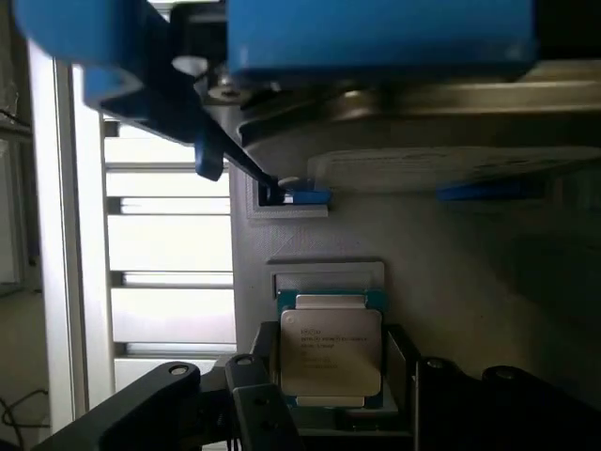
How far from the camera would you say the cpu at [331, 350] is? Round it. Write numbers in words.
Fourteen centimetres
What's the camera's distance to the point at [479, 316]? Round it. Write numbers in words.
Nineteen centimetres
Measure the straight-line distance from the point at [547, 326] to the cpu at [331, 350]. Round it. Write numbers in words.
Twelve centimetres
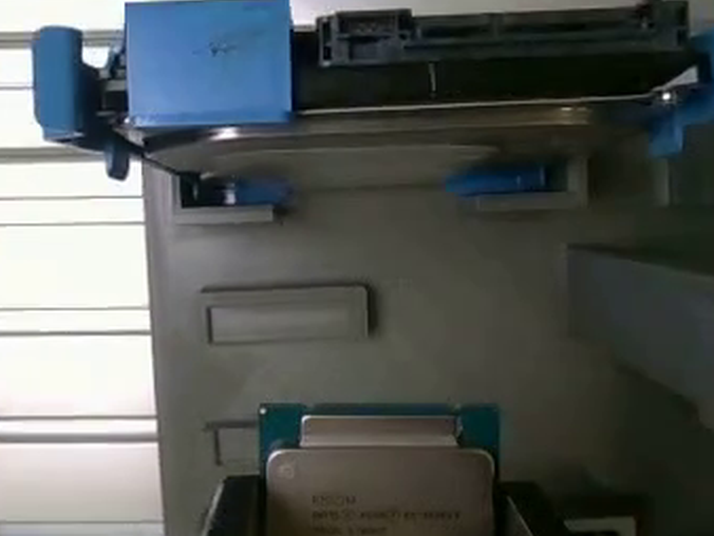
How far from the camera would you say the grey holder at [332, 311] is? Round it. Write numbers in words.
Twenty-eight centimetres
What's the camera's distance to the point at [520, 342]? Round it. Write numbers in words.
Twenty-nine centimetres
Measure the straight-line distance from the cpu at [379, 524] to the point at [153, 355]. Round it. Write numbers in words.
Seventeen centimetres
